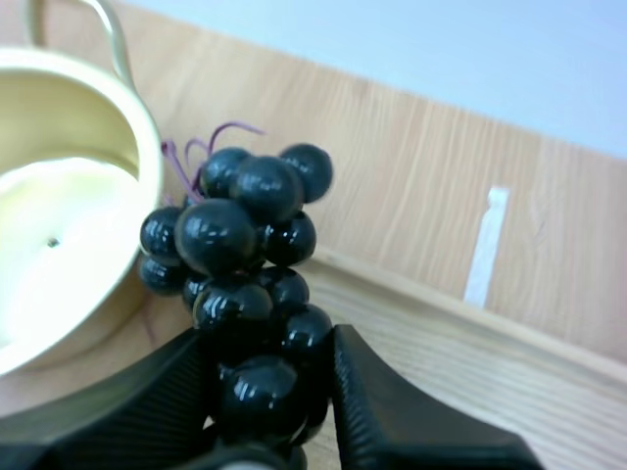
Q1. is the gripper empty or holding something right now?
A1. It looks like it's holding something, with its fingers on either side of a dark bunch.

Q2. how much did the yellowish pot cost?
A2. can't tell from the photo

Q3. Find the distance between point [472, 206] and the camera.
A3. 23.8 cm

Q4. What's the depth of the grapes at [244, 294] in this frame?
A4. 9.5 cm

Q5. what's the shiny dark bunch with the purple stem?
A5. It's a bunch of dark grapes, probably artificial.

